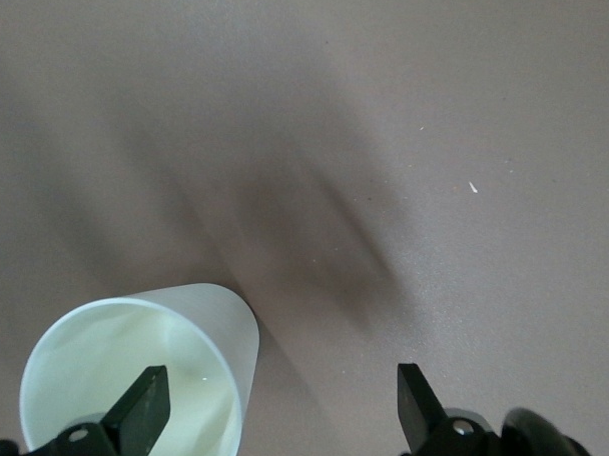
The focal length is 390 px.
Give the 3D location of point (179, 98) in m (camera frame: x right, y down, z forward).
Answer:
(-0.064, -0.067, 0.199)

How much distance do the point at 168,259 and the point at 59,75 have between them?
113 millimetres

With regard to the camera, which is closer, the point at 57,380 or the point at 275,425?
the point at 57,380

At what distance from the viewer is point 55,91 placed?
0.204 meters

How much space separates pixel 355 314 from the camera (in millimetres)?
197

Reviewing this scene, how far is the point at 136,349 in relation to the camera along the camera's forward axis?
0.604 feet

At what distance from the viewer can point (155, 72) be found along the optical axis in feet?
0.655

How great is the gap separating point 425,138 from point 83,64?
181 mm

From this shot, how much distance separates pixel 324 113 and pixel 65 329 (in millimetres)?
144

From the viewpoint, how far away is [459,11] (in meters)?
0.187

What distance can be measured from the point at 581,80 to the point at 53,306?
0.294m

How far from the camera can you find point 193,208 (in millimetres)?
201

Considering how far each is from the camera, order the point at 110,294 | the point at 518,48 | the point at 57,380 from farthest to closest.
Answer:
the point at 110,294 → the point at 518,48 → the point at 57,380

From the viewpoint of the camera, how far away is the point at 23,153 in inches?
8.13

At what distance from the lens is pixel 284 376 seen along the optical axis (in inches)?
7.91

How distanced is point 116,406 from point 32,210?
0.462 ft

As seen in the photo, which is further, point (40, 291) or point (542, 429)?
point (40, 291)

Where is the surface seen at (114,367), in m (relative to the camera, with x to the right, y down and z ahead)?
(-0.081, 0.060, 0.166)

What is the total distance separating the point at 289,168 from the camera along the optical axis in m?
0.197

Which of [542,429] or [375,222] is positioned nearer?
[542,429]

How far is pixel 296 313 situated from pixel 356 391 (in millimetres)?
51

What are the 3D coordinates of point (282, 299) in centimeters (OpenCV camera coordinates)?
(-1.1, 3.7, 19.9)

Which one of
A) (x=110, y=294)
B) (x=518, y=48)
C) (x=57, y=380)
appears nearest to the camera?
(x=57, y=380)
